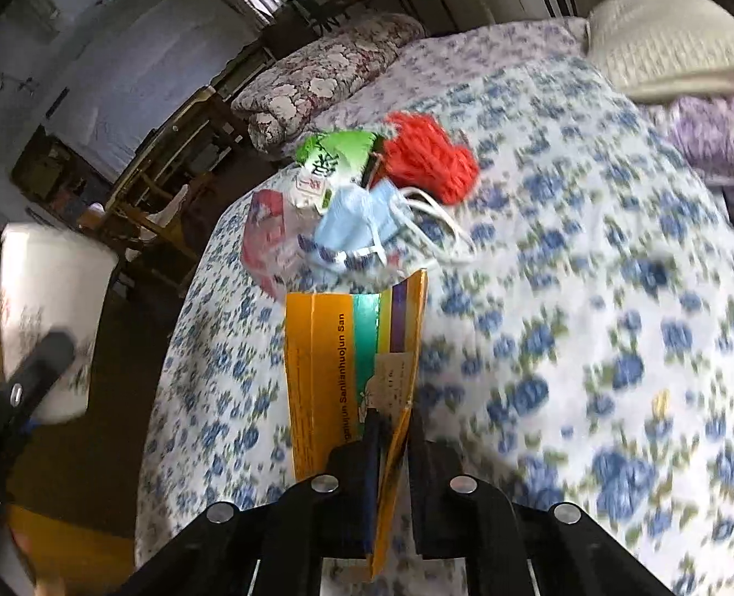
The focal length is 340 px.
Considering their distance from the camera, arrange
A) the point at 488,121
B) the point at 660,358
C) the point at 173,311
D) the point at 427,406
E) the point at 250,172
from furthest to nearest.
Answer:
1. the point at 250,172
2. the point at 173,311
3. the point at 488,121
4. the point at 427,406
5. the point at 660,358

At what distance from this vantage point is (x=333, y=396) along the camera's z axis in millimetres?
127

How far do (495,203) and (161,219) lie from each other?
1.57m

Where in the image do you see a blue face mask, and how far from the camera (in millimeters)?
(360, 224), 186 millimeters

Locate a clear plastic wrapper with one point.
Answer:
[267,235]

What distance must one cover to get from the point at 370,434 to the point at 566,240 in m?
0.13

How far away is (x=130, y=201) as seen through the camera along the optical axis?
143.6 cm

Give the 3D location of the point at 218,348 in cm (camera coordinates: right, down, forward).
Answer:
(-12.7, 4.0, 26.7)

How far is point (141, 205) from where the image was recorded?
1.51 m

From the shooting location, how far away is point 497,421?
0.12 m

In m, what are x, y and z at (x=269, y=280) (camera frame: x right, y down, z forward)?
(-0.058, -0.011, 0.195)

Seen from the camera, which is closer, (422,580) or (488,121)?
(422,580)

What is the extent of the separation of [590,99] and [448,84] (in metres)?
0.67

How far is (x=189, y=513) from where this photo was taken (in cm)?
19.0

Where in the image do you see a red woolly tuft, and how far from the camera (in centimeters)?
(431,153), 16.4 centimeters

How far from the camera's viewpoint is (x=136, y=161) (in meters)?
1.42

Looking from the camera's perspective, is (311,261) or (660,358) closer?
(660,358)

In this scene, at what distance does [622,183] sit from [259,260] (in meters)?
0.21

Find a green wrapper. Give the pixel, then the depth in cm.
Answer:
(332, 153), 21.8 cm

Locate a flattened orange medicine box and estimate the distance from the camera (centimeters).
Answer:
[349, 356], 12.8 centimeters

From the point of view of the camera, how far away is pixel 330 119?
3.078 feet

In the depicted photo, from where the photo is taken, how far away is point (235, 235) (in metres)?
0.37
